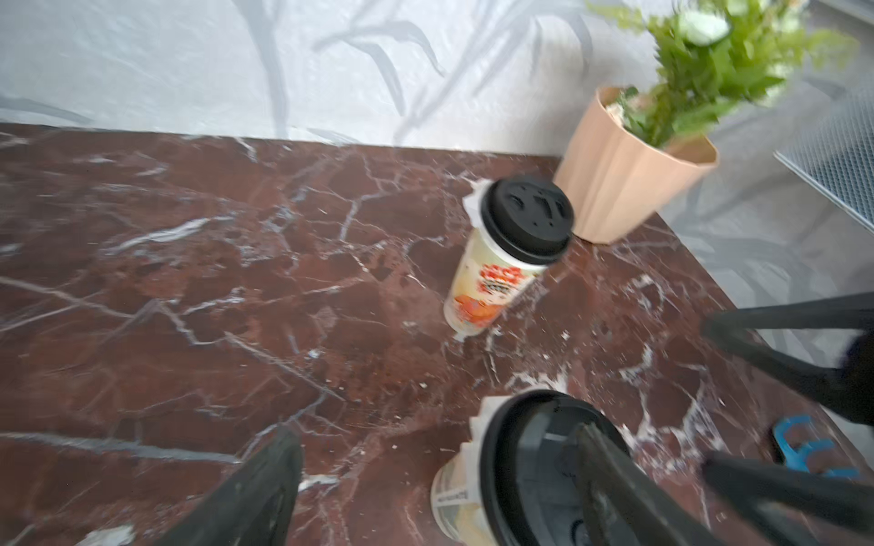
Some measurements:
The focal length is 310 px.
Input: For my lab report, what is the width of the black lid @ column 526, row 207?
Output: That'd be about 0.078 metres.
